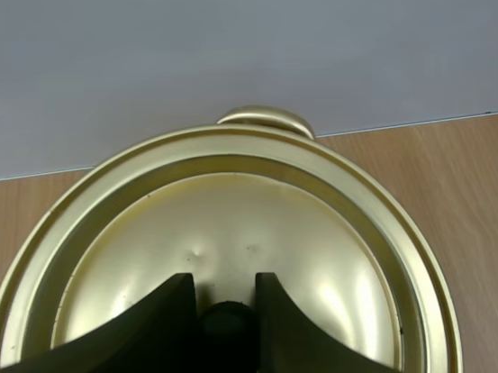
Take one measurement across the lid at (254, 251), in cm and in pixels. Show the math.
Real size ≈ 15.6 cm
Opposite edges: (34, 230), (440, 270)
Size in the image = √((440 − 34)² + (270 − 230)²) = 408 px
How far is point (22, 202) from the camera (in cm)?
23.8
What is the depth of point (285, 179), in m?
0.149
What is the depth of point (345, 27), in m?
0.155
